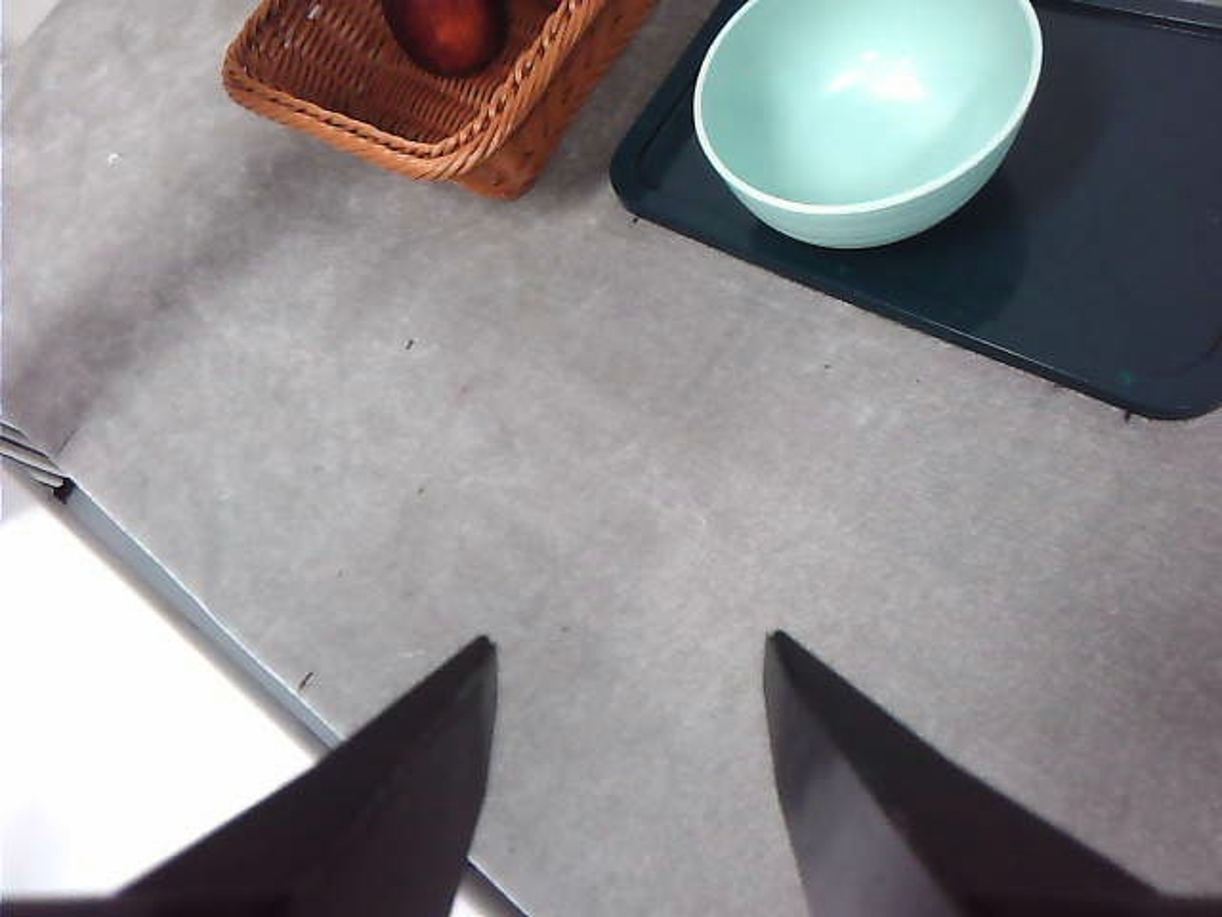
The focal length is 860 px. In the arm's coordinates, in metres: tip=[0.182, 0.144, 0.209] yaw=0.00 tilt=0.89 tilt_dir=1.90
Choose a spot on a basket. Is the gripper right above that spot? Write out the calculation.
Basket: at (319, 67)
Where the gripper would land: (839, 788)
Gap right in the picture ~ -0.229 m
Gap up in the picture ~ 0.361 m
Picture right, in the arm's axes = (cos(yaw), sin(yaw)) = (cos(0.00), sin(0.00)) = (1.000, 0.000)
Picture up, in the arm's axes = (-sin(yaw), cos(yaw)) = (0.000, 1.000)
Move = gap right * picture right + gap up * picture up = -0.229 * (1.000, 0.000) + 0.361 * (0.000, 1.000) = (-0.229, 0.361) m
Goal = tip + move = (0.182, 0.144) + (-0.229, 0.361) = (-0.047, 0.505) m
Length of the move = sqrt((-0.229)**2 + 0.361**2) = 0.428 m
Lined up (within 0.02 m)? 0.428 >= 0.02, so no
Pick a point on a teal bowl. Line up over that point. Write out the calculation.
Teal bowl: at (854, 119)
Where the gripper would land: (839, 788)
Gap right in the picture ~ 0.035 m
Gap up in the picture ~ 0.260 m
Picture right, in the arm's axes = (cos(yaw), sin(yaw)) = (cos(0.00), sin(0.00)) = (1.000, 0.000)
Picture up, in the arm's axes = (-sin(yaw), cos(yaw)) = (0.000, 1.000)
Move = gap right * picture right + gap up * picture up = 0.035 * (1.000, 0.000) + 0.260 * (0.000, 1.000) = (0.035, 0.260) m
Goal = tip + move = (0.182, 0.144) + (0.035, 0.260) = (0.217, 0.404) m
Length of the move = sqrt(0.035**2 + 0.260**2) = 0.262 m
Already lined up (within 0.02 m)? 0.262 >= 0.02, so no
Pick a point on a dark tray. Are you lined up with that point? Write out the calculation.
Dark tray: at (1079, 272)
Where the gripper would land: (839, 788)
Gap right in the picture ~ 0.104 m
Gap up in the picture ~ 0.170 m
Picture right, in the arm's axes = (cos(yaw), sin(yaw)) = (cos(0.00), sin(0.00)) = (1.000, 0.000)
Picture up, in the arm's axes = (-sin(yaw), cos(yaw)) = (0.000, 1.000)
Move = gap right * picture right + gap up * picture up = 0.104 * (1.000, 0.000) + 0.170 * (0.000, 1.000) = (0.104, 0.170) m
Goal = tip + move = (0.182, 0.144) + (0.104, 0.170) = (0.286, 0.314) m
Length of the move = sqrt(0.104**2 + 0.170**2) = 0.199 m
Lined up (within 0.02 m)? 0.199 >= 0.02, so no
